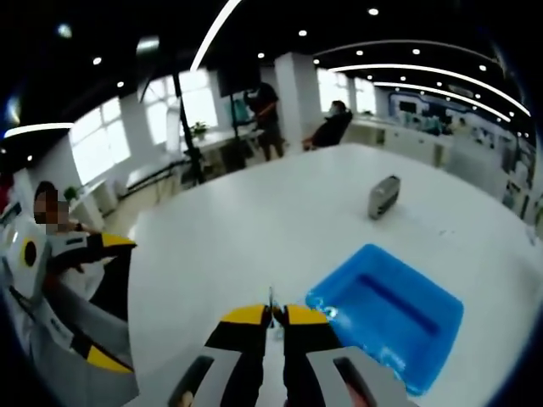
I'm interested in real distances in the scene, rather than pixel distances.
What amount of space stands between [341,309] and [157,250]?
1.253 ft

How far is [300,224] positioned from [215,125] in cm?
385.2

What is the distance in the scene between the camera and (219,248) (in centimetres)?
33.3

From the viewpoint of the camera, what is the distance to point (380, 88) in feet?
13.141

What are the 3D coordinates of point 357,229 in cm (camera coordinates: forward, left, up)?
(32.6, -16.6, -2.6)

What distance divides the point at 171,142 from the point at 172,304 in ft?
2.222

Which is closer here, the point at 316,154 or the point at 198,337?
the point at 198,337

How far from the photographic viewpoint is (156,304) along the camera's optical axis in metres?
0.224

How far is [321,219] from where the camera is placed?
37.1cm

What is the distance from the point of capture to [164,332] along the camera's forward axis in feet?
0.598

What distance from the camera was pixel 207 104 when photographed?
3105 millimetres

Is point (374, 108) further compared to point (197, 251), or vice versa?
point (374, 108)

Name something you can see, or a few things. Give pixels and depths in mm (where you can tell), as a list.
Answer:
- tweezers [271, 296]
- container [389, 310]: 174 mm

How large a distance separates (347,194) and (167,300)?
468 mm

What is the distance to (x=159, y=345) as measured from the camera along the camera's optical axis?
6.42 inches

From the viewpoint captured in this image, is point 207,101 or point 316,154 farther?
point 207,101

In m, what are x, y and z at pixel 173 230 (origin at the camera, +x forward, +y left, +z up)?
(0.406, 0.252, -0.036)

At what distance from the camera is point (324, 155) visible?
777mm
